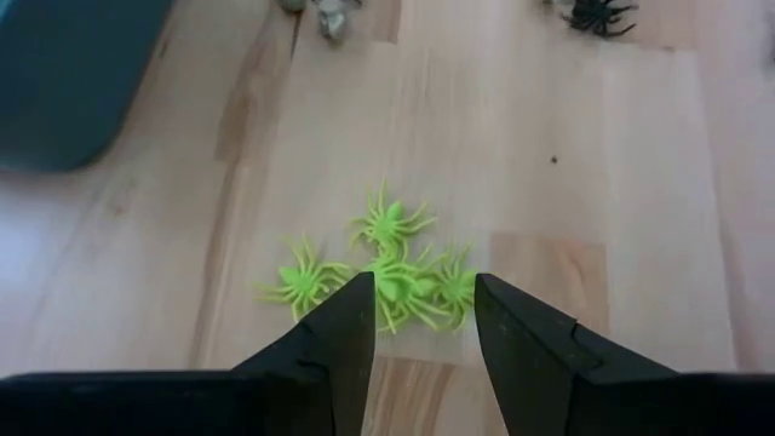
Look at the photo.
Question: Always grabbing the leftmost remaining item in view, which of the small black plastic spider seen at x=587, y=18 or the green spider seen at x=313, y=279 gets picked second? Answer in JSON.
Answer: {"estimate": "the small black plastic spider"}

Question: If a push sent the small black plastic spider seen at x=587, y=18 sliding away from the green spider seen at x=313, y=279, which direction would it head from the camera's viewpoint, left or right? Answer in JSON.
Answer: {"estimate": "right"}

